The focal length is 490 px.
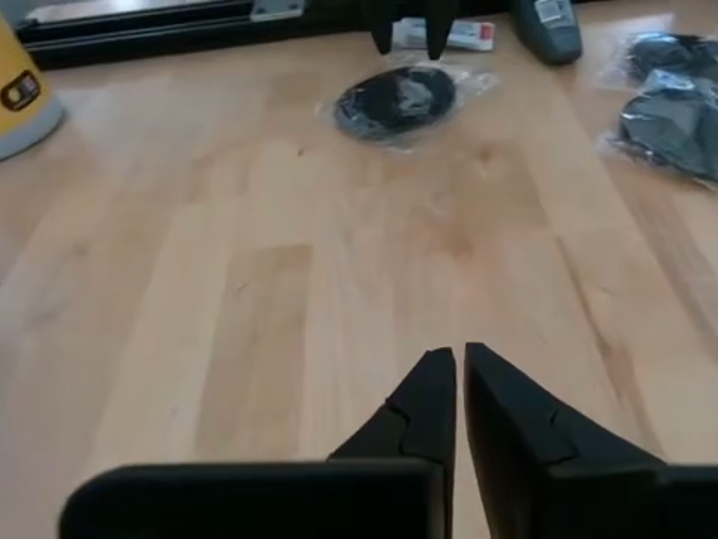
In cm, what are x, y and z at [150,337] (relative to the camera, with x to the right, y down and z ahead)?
(-10.7, 3.6, 26.3)

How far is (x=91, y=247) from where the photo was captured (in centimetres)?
31.8

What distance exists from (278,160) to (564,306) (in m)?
0.22

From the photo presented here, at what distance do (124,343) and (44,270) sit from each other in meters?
0.09

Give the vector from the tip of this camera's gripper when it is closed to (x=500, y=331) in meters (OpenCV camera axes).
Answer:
(0.047, 0.010, 0.120)

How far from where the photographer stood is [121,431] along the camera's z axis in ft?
0.75

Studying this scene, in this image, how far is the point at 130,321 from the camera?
0.896 ft

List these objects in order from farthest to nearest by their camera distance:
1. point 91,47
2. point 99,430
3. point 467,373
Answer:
point 91,47 > point 99,430 > point 467,373

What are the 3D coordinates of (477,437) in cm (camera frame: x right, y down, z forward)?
(2.2, 3.1, 8.7)

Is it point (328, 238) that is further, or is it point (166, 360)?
point (328, 238)

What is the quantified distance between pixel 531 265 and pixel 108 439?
0.722 ft

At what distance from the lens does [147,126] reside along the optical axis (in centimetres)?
40.6

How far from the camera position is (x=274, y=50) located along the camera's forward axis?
0.47m

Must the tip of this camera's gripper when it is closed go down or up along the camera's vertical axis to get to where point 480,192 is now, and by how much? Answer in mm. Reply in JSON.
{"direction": "up", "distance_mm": 68}

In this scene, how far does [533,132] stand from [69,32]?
0.48 metres

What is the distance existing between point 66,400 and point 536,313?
9.13 inches

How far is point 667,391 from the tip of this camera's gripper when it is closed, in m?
0.14

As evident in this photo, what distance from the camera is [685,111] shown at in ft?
0.94

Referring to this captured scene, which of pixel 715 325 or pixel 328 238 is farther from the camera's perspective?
pixel 328 238

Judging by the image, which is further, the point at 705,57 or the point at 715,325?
the point at 705,57

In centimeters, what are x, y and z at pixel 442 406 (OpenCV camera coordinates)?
(1.3, 2.1, 7.3)

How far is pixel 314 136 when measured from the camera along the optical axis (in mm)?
361

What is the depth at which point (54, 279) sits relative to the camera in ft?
1.00

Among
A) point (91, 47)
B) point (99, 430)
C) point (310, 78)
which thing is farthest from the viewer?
point (91, 47)

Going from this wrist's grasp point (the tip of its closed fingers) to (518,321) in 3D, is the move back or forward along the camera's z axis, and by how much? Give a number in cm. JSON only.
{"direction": "forward", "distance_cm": 12.2}

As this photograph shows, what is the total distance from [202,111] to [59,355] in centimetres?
22.7

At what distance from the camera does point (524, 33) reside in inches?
15.55
